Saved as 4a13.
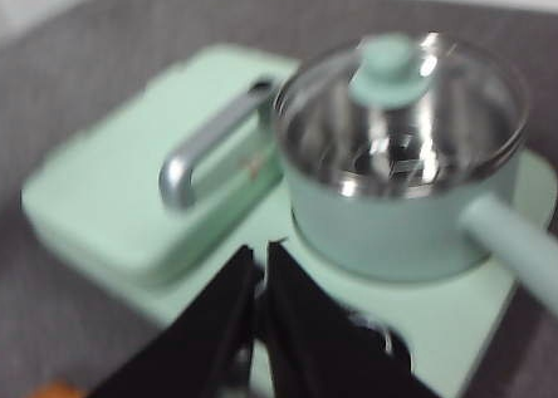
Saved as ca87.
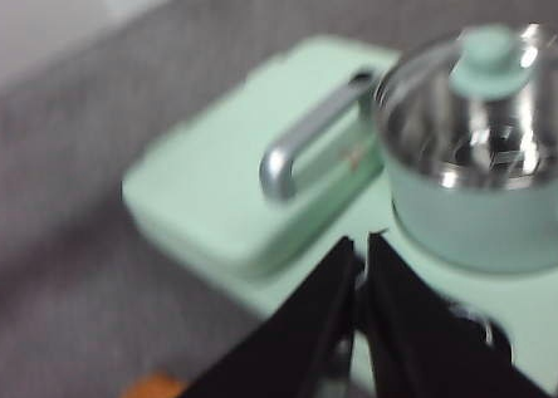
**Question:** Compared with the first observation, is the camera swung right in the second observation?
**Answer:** No

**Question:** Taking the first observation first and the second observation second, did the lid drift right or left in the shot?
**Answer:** Right

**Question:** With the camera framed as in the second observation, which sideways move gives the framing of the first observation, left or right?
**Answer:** Right

